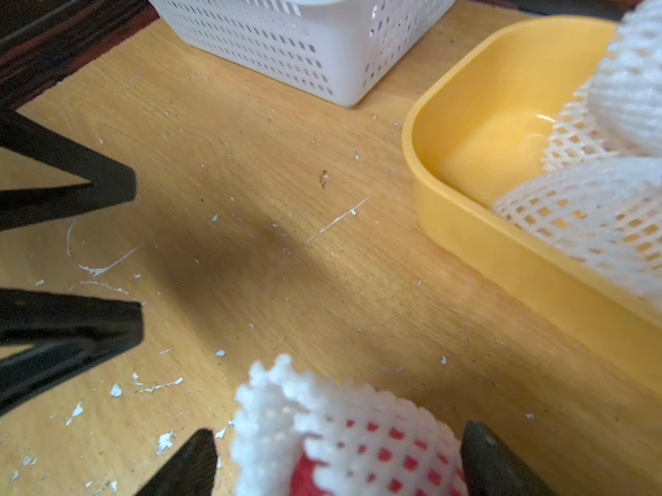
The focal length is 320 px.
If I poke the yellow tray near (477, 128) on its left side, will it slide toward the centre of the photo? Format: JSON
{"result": "no"}
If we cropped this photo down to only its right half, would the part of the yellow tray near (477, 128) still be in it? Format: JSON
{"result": "yes"}
